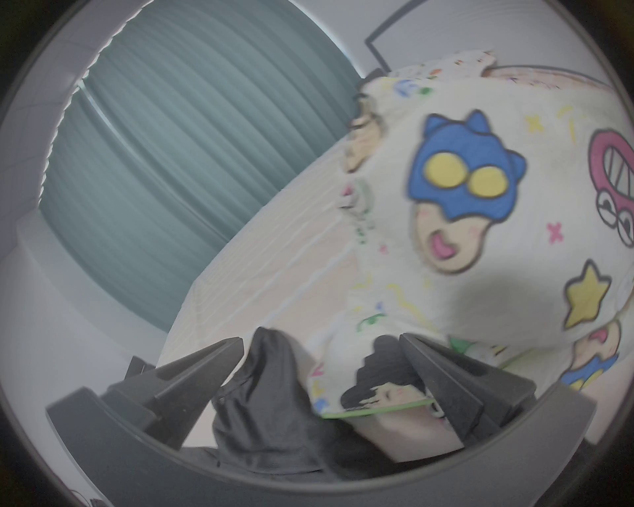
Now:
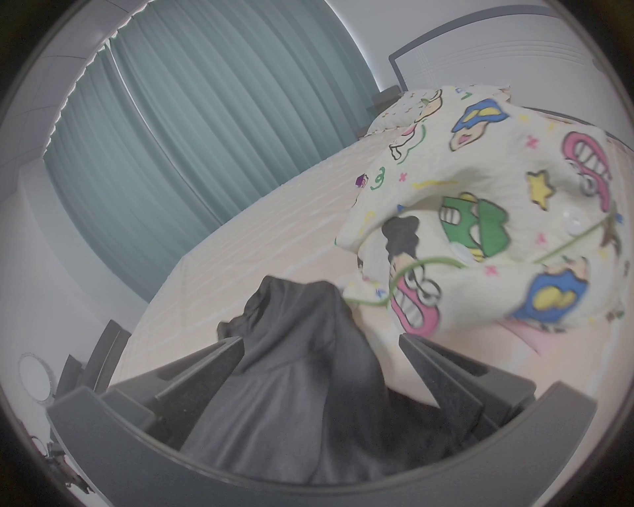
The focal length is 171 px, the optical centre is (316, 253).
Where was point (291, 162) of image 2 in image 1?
[287, 167]
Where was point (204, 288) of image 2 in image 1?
[219, 311]
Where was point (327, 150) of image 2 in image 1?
[320, 146]
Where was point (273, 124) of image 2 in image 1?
[262, 132]
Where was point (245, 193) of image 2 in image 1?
[246, 206]
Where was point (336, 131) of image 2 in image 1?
[327, 127]
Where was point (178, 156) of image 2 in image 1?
[173, 181]
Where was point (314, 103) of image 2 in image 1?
[299, 102]
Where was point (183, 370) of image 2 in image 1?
on the gripper
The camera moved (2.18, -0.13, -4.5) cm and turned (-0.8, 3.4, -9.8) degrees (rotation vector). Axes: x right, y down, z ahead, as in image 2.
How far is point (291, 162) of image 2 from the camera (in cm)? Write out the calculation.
In image 1: (287, 167)
Lens distortion: too large to triangulate
Estimated depth ≈ 122.1 cm
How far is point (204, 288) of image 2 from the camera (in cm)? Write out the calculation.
In image 1: (219, 311)
Lens distortion: too large to triangulate
Estimated depth ≈ 38.8 cm
